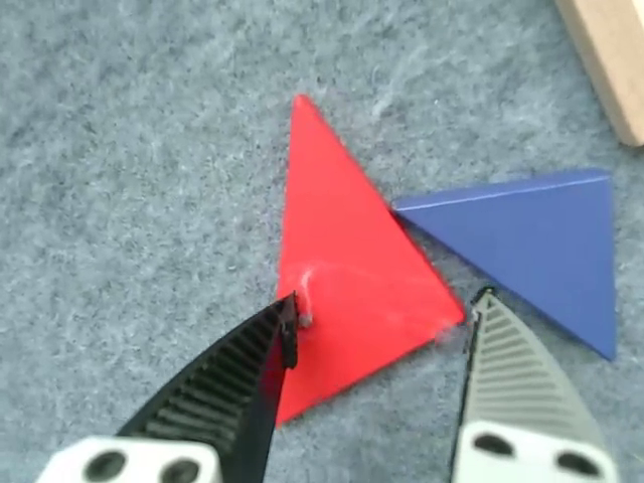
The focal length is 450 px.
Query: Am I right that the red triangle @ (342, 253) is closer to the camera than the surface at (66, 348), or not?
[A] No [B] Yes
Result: B
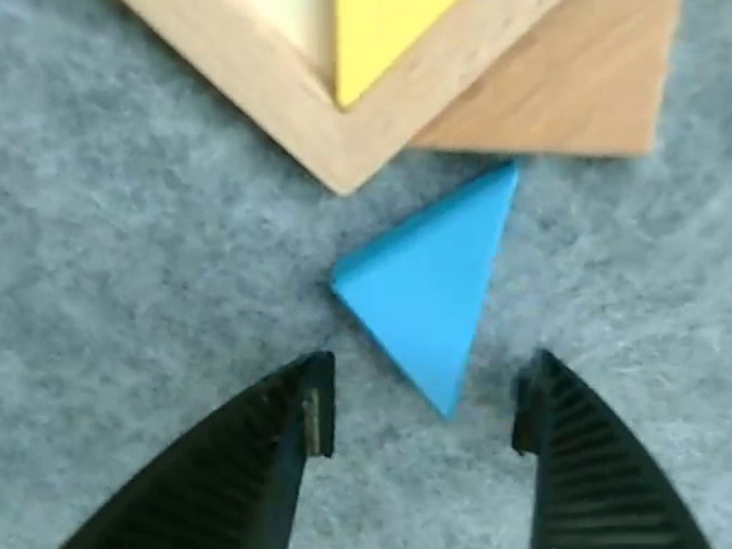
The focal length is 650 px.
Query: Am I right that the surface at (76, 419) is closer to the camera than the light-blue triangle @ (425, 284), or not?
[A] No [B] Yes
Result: A
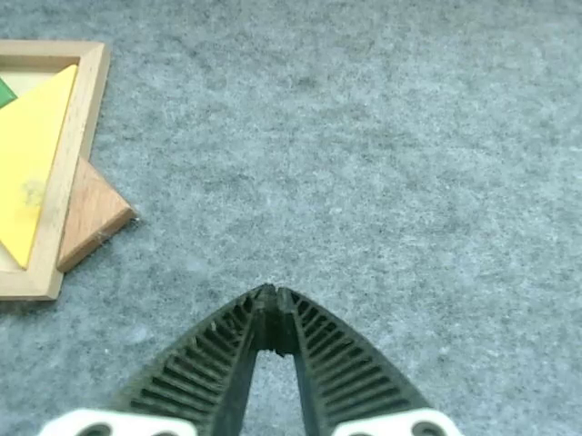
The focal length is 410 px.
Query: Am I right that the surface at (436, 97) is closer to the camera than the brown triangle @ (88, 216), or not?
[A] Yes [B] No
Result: B
